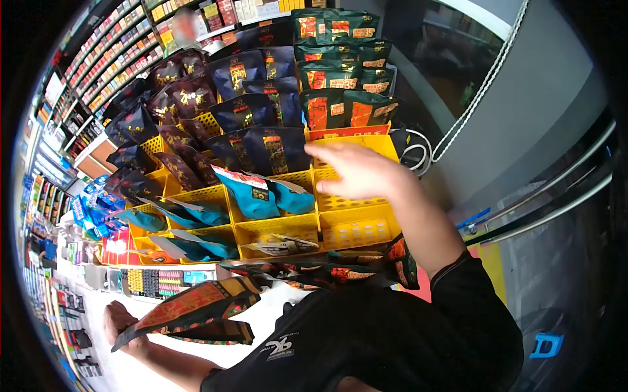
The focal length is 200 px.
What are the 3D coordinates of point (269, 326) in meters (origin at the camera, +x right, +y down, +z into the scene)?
(-0.145, 0.341, 0.476)

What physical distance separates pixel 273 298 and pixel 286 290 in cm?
6.3

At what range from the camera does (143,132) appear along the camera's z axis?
466mm

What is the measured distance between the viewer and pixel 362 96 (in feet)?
1.355

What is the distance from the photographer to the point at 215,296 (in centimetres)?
20.5

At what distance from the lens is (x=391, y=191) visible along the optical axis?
0.255m

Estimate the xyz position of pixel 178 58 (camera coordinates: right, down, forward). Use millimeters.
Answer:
(-447, -458, 371)

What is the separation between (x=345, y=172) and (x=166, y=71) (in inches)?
25.63

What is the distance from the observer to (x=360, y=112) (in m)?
0.472

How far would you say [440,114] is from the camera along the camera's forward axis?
1.982 ft

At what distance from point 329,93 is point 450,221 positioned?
0.367 metres

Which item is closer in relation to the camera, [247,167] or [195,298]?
[195,298]

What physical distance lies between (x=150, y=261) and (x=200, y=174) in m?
0.529

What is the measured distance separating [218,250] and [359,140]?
0.517m

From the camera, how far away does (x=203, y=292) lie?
0.204m

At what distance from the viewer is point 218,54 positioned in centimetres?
37.1

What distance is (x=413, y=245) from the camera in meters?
0.308

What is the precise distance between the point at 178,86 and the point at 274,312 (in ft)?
2.426

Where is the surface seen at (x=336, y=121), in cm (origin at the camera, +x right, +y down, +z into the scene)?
(4.1, -22.6, 50.6)
